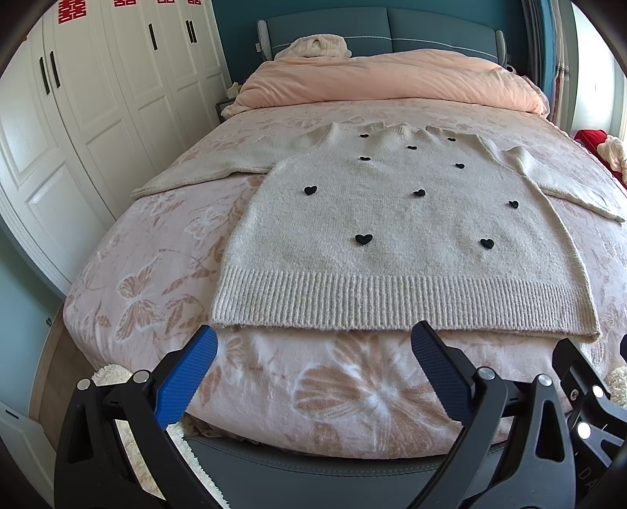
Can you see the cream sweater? Yes.
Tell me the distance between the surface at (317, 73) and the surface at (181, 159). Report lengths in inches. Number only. 25.7
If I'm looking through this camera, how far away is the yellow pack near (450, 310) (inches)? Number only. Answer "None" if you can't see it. None
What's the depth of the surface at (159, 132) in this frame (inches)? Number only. 42.9
